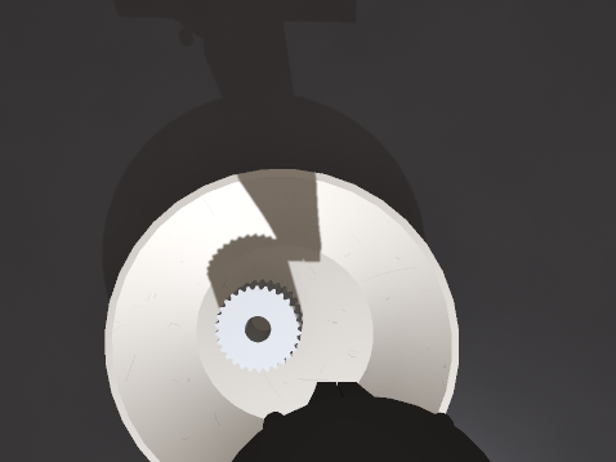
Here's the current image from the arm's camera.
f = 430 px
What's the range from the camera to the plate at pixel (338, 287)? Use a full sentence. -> The distance from the camera to the plate at pixel (338, 287) comes out to 19.0 centimeters.
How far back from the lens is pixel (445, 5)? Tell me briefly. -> Pixel (445, 5) has a depth from the camera of 18.9 centimeters.
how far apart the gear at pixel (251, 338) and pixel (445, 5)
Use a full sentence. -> Pixel (445, 5) lies at a distance from the gear at pixel (251, 338) of about 16.7 centimeters.
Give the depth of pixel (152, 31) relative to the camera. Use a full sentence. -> The distance from the camera to pixel (152, 31) comes out to 19.3 centimeters.
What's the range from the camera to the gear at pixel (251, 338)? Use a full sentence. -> Measured from the camera, the gear at pixel (251, 338) is 17.5 centimeters away.
